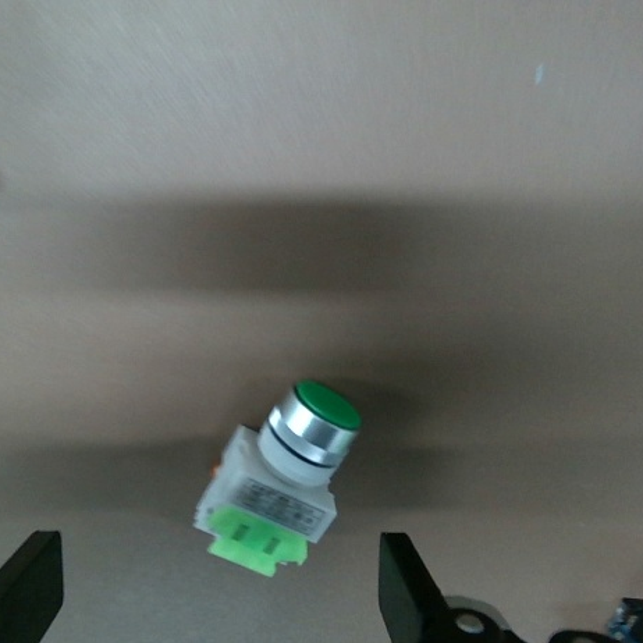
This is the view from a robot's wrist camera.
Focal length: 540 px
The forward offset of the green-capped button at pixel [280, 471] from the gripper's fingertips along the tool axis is 0.7 in.
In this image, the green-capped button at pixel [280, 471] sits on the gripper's right.
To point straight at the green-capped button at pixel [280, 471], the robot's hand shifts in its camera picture up.
